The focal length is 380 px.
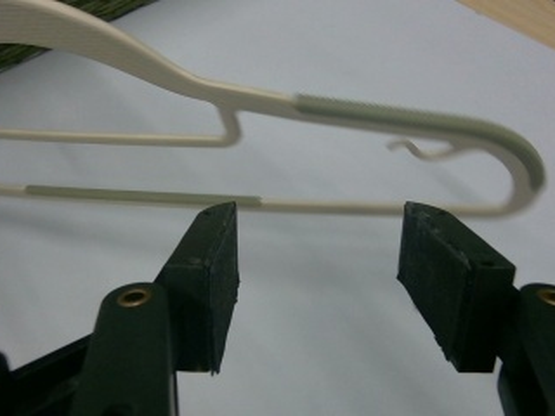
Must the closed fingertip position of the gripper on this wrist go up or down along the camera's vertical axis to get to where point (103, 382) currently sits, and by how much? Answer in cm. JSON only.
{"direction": "down", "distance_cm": 1.7}

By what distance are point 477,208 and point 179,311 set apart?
229 mm

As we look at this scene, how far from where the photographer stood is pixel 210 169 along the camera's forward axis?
27.0cm

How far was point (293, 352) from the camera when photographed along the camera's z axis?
0.676 ft

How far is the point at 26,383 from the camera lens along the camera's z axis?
6.2 cm

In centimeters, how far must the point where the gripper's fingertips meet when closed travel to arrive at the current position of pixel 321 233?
13.0

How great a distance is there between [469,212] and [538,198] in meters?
0.05

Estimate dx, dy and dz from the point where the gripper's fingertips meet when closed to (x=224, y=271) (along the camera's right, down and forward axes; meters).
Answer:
(-0.023, 0.008, -0.029)

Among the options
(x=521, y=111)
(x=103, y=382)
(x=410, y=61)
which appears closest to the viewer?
(x=103, y=382)

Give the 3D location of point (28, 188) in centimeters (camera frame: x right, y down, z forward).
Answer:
(-17.5, -1.4, 26.8)

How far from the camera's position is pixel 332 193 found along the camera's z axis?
255 millimetres

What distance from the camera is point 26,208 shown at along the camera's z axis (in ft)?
0.85

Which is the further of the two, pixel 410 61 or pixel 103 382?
pixel 410 61

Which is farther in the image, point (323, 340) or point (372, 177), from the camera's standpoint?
point (372, 177)

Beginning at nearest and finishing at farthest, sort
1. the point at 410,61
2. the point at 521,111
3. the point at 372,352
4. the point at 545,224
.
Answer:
the point at 372,352 → the point at 545,224 → the point at 521,111 → the point at 410,61

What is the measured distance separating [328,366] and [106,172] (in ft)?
0.65

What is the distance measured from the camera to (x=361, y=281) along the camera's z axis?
224 millimetres

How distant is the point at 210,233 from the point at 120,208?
19.4 centimetres

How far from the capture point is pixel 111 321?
6.2 centimetres

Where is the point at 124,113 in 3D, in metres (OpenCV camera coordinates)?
(-0.121, -0.075, 0.301)

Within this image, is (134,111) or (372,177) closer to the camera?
(372,177)

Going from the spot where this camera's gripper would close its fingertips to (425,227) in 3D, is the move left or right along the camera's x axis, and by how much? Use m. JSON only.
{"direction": "right", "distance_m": 0.023}

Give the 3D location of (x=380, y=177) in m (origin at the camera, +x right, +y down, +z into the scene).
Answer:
(0.072, -0.021, 0.260)

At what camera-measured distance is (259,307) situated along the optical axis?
0.22 metres

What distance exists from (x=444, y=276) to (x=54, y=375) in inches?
3.00

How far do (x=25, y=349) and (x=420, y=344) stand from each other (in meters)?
0.22

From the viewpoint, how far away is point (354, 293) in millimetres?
221
